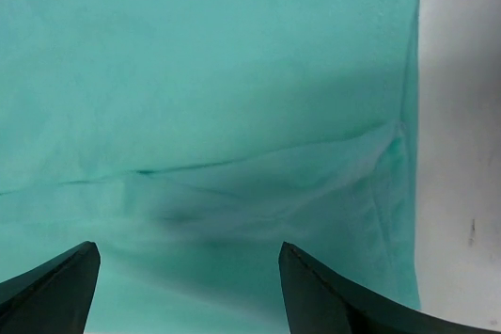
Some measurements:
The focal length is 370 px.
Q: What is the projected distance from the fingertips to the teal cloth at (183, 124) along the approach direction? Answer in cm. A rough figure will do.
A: 8 centimetres
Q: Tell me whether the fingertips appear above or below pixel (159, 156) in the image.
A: below
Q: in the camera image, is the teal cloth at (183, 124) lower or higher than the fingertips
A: higher
